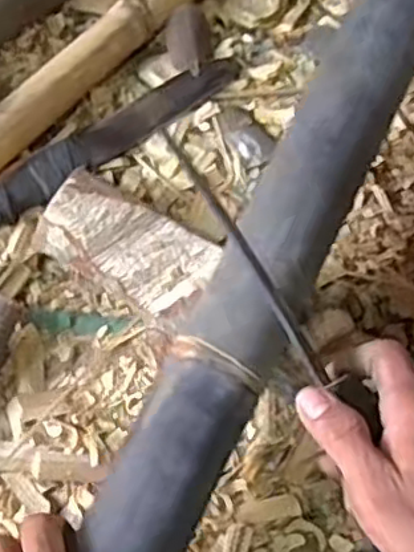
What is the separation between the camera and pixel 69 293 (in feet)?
1.919

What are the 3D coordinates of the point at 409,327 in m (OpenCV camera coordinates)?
(0.152, 0.040, 0.603)

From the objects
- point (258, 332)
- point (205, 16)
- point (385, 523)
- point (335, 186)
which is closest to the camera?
point (385, 523)

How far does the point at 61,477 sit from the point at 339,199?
0.885 feet

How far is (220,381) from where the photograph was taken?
1.516ft

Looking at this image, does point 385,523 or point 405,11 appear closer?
point 385,523

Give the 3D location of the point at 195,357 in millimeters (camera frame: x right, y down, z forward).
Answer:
(-7, 50, 468)

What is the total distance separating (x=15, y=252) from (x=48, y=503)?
7.61 inches

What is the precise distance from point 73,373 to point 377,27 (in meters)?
0.323

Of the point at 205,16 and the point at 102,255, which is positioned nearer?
the point at 102,255

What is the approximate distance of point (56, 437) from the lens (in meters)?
0.535

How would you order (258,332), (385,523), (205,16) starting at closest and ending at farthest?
(385,523)
(258,332)
(205,16)

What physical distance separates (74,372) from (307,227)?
19.9 centimetres

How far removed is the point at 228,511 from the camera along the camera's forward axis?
1.765 ft

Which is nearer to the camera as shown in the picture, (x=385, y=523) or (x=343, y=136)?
(x=385, y=523)

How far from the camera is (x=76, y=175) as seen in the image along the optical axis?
0.547 metres

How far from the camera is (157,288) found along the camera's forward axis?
544 mm

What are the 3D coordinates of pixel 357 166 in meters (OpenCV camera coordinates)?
(0.099, -0.072, 0.534)

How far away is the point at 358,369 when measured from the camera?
17.82 inches

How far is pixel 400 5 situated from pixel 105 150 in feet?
0.775

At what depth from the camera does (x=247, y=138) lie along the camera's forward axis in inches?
25.27

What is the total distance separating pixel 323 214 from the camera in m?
0.518

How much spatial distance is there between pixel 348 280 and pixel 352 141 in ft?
0.417
